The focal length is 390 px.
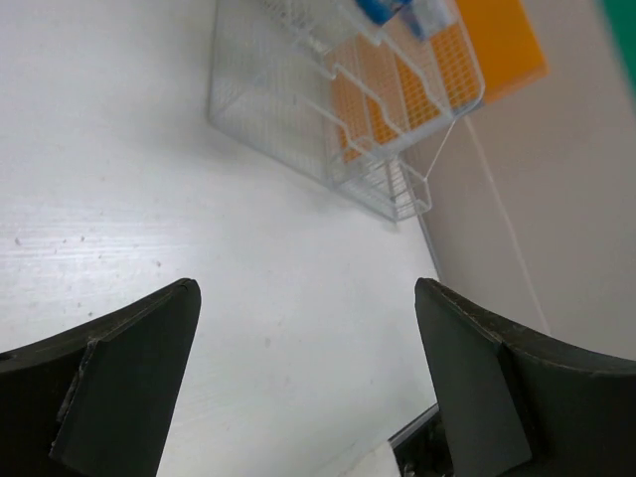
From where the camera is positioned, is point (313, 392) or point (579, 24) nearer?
point (313, 392)

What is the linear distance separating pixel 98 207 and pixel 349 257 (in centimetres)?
34.5

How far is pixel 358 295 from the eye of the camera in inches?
22.25

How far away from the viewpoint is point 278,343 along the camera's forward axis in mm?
428

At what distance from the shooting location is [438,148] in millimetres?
861

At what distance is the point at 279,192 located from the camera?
0.517m

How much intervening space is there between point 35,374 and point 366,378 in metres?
0.488

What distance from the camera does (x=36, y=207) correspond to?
0.299 m

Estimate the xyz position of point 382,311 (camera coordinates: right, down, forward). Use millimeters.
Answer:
(94, 103, 594)

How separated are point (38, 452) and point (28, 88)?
36.5 centimetres

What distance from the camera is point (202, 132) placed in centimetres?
45.3

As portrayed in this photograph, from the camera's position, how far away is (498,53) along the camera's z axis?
20.98 inches

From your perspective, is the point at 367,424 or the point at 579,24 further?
the point at 579,24

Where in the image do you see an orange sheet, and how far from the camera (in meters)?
[497, 40], 0.539 meters

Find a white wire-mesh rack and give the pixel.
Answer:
(328,99)

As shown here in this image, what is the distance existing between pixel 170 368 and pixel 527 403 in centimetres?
9.9

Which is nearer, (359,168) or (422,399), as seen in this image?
(422,399)

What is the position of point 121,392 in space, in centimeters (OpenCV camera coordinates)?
(-4.7, 3.5, 9.2)

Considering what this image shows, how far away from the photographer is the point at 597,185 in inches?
26.60
